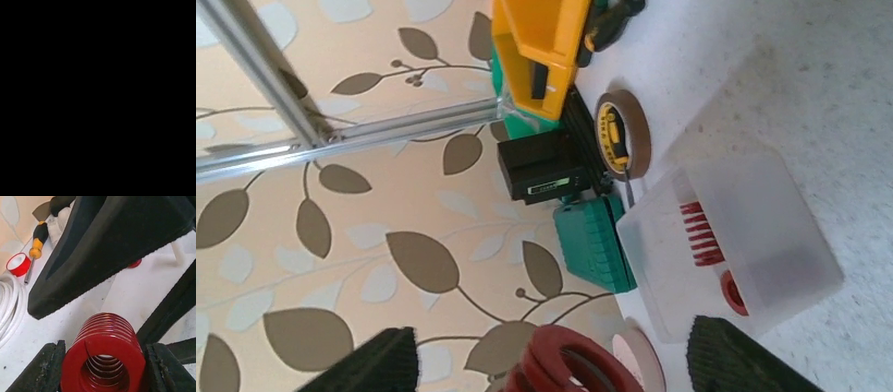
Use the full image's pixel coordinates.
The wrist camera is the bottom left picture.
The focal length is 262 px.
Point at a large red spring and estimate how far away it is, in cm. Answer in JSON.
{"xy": [103, 368], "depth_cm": 10.8}
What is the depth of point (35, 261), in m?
0.560
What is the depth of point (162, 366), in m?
0.076
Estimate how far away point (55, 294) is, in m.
0.109
